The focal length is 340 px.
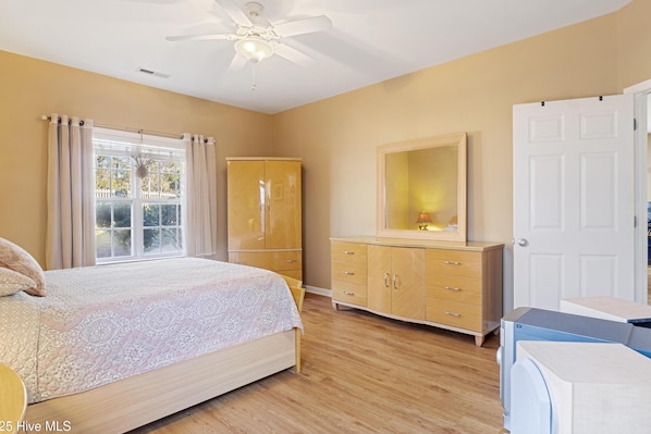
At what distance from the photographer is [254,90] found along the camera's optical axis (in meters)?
4.26

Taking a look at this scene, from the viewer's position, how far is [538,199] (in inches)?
114

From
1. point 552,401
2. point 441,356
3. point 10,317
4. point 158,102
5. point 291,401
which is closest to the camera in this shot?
point 552,401

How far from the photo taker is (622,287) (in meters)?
2.62

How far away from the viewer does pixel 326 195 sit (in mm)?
4776

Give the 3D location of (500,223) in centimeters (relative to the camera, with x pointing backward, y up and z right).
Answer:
(-327, -6, 165)

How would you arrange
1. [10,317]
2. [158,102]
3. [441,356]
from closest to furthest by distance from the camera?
[10,317] → [441,356] → [158,102]

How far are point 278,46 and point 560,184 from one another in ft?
8.60

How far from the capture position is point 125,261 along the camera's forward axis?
3.88 meters

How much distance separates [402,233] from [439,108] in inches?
55.2

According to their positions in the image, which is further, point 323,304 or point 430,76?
point 323,304

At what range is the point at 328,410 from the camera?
205 centimetres

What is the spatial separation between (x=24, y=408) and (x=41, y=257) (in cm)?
331

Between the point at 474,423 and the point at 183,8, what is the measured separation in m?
3.31

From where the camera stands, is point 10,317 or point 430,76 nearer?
point 10,317

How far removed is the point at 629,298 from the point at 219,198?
439 cm

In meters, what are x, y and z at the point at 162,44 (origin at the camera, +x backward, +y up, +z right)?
(-3.02, 1.54, -1.45)

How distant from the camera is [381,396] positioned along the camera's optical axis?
7.22 ft

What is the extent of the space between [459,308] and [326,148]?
2.71 meters

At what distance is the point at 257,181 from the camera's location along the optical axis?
14.9ft

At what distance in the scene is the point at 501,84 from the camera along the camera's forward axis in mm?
3239

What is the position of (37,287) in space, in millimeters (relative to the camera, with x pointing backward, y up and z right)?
(-1778, -370, -1510)

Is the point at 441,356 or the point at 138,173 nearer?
the point at 441,356
